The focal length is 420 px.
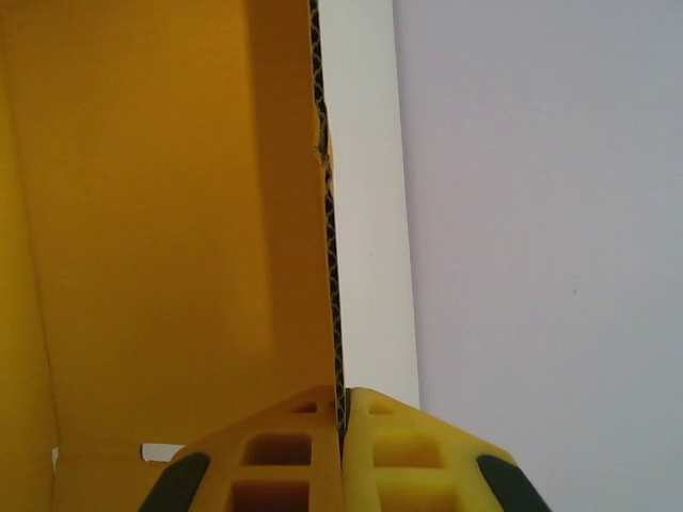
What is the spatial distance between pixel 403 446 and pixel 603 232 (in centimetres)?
43.4

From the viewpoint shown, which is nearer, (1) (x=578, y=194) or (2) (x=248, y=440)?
(2) (x=248, y=440)

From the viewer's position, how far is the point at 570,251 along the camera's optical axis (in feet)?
1.43

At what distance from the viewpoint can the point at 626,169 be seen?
40.6cm

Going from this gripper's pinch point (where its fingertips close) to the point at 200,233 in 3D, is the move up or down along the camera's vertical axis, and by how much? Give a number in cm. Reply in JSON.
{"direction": "up", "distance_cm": 4.3}

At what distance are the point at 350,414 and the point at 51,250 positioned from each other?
12.4 centimetres

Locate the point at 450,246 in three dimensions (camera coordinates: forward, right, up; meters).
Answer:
(0.497, 0.127, 0.010)

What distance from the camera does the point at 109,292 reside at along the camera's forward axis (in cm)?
14.2

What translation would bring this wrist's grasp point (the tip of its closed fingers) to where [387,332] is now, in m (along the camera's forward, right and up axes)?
(0.328, 0.043, -0.042)

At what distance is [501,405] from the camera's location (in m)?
0.49

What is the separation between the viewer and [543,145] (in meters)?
0.44

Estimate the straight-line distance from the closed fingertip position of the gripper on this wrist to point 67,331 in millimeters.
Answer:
110

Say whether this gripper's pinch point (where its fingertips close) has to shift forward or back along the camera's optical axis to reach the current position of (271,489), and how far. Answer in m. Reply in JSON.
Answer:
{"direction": "back", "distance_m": 0.034}

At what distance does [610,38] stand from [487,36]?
0.12 metres

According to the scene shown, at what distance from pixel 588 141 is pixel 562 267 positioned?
131 millimetres

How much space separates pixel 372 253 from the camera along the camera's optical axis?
1.301ft

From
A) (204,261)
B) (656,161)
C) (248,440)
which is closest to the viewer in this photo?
(248,440)

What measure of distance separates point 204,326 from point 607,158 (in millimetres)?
431

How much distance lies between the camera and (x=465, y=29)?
465mm

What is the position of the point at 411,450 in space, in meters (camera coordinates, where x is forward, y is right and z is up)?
(0.072, 0.012, -0.034)

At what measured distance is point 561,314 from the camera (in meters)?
0.45

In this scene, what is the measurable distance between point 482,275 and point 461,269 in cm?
2.5

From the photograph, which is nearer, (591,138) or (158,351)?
(158,351)

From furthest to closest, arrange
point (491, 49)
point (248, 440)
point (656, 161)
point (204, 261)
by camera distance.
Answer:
1. point (491, 49)
2. point (656, 161)
3. point (204, 261)
4. point (248, 440)

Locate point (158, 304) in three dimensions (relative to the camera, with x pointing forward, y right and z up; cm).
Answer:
(14.2, -6.3, -1.7)

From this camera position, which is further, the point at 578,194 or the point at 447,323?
the point at 447,323

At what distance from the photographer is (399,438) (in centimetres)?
7.2
